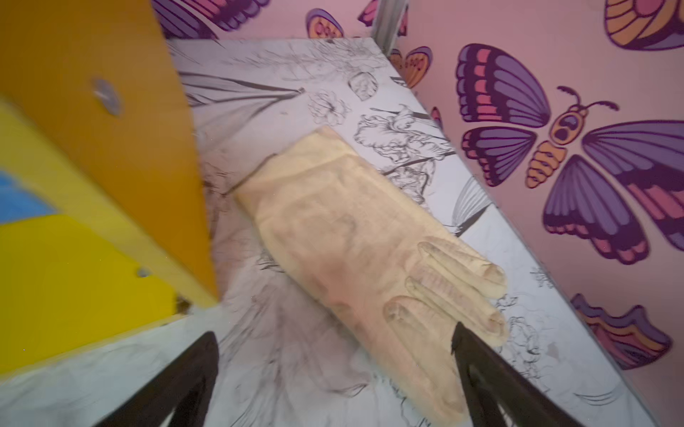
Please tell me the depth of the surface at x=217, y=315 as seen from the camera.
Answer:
Somewhere near 175 mm.
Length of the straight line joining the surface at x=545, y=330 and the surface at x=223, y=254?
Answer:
Around 283 mm.
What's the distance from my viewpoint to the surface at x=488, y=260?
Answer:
About 222 mm from the camera.
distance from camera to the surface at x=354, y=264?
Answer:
Its depth is about 203 mm.
